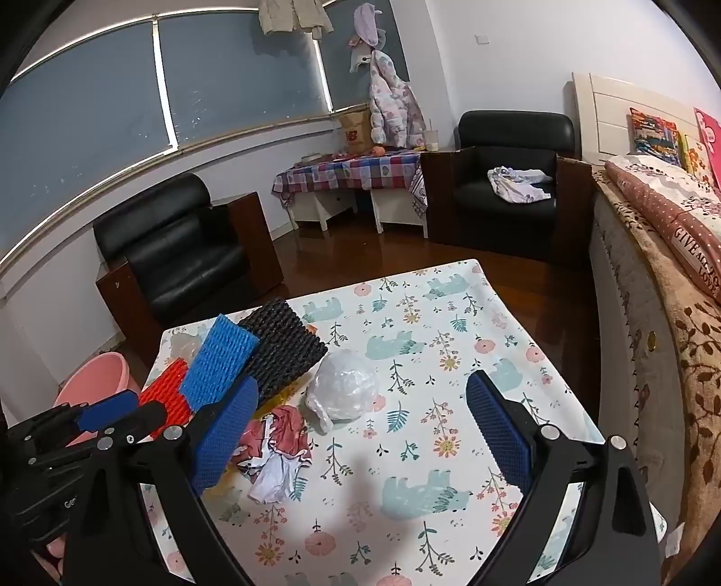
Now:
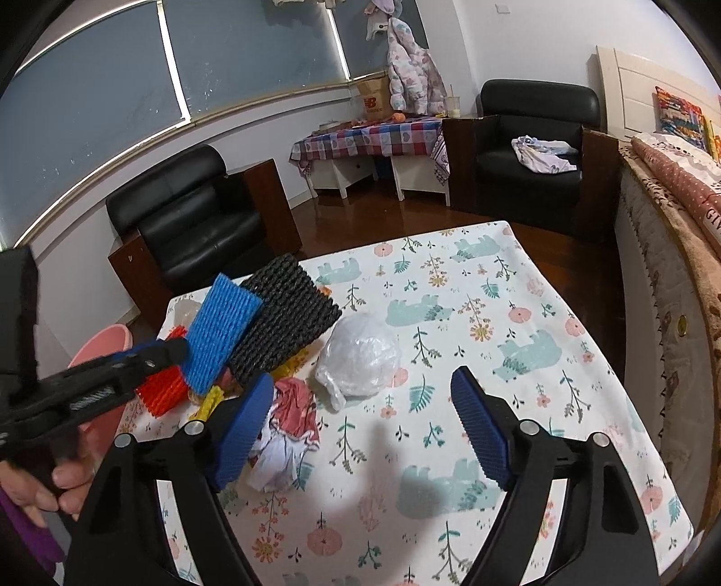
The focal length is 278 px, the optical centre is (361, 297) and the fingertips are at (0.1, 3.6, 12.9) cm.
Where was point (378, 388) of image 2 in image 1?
[360, 412]
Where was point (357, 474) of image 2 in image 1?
[345, 485]
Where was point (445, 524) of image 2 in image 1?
[423, 524]
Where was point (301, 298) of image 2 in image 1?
[292, 337]
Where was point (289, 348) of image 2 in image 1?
[283, 380]
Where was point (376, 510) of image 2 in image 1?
[364, 515]
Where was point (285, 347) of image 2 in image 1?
[280, 379]
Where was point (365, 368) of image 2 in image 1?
[348, 396]
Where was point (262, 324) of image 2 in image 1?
[259, 359]
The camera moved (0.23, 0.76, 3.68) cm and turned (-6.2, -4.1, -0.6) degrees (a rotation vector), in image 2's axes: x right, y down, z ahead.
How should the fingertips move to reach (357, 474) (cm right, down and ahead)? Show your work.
Same point in image 1: (345, 485)
Lens distortion: too large to triangulate
Depth ≈ 15.8 cm
Right of the camera ≈ -0.3 cm
Down from the camera ≈ 11.8 cm
From the fingertips = (right, down, depth) - fingertips = (-0.3, 11.8, 15.8) - (0.1, 3.6, 12.9) = (-0.4, 8.2, 2.9) cm
Between the fingers? no
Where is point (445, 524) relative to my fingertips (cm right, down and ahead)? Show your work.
Same point in image 1: (423, 524)
Lens distortion: significant, but it mostly cancels in the depth
Without the rotation = (423, 524) rotated by (6.2, 4.1, 0.6) degrees = (436, 482)
Disparity in y = 482 - 524 = -42 px
Pixels from centre = 482 - 297 = 185 px
Depth = (focal length × move down - pixels from centre × move ahead) / disparity = (278 × 0.76 - 185 × 3.68) / (-42) = (211.28 - 680.8) / (-42) = -469.52 / (-42) = 11.2 cm
Right of the camera ≈ 4.7 cm
Down from the camera ≈ 12.9 cm
From the fingertips = (right, down, depth) - fingertips = (4.7, 12.9, 11.2) - (0.1, 3.6, 12.9) = (4.6, 9.3, -1.7) cm
Between the fingers? no
